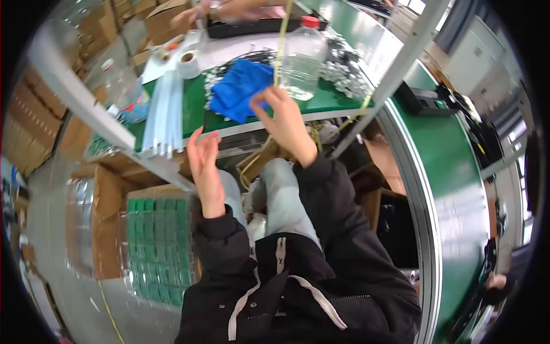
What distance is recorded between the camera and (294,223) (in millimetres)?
522

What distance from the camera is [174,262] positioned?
682mm

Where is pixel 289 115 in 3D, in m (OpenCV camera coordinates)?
(0.032, -0.092, 0.278)

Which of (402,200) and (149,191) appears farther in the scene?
(149,191)

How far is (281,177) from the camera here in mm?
586

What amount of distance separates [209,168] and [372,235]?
1.063ft

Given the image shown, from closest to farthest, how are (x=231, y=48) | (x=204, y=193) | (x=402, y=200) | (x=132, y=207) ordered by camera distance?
(x=204, y=193)
(x=231, y=48)
(x=402, y=200)
(x=132, y=207)

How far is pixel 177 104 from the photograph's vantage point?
0.414 meters

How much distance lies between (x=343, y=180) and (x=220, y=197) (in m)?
0.222

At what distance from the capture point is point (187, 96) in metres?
0.439

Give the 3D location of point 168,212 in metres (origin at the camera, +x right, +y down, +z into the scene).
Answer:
(-0.520, 0.209, 0.775)

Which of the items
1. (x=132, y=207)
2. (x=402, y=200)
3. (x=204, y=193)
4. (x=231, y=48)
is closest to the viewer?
(x=204, y=193)

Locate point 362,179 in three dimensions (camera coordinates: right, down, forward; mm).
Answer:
(575, 47, 993)

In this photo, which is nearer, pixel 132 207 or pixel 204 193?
pixel 204 193

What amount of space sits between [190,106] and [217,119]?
10.0cm

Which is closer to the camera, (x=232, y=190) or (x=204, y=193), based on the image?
(x=204, y=193)

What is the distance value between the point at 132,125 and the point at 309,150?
50.6cm

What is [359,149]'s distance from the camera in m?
1.204

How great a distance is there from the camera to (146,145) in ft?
1.208

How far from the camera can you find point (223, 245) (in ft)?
0.969

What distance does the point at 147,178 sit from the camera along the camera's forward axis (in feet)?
3.711

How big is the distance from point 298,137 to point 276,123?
0.143ft

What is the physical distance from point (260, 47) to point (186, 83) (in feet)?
0.868
